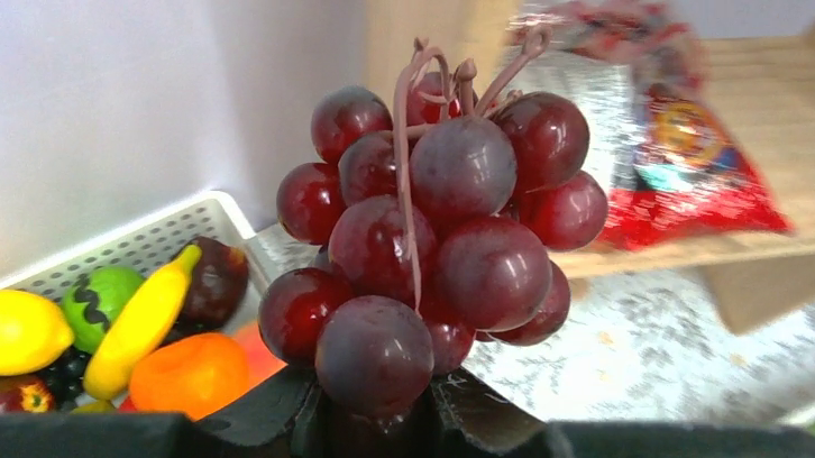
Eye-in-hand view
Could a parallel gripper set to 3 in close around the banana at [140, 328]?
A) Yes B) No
A
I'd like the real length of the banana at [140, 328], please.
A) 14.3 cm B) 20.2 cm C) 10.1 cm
A
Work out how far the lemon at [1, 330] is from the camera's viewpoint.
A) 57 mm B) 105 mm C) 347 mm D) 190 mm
C
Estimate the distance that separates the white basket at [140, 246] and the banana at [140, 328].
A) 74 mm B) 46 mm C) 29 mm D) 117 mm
D
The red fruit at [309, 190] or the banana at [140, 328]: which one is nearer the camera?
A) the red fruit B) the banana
A
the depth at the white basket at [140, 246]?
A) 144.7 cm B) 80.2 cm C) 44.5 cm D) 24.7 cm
C
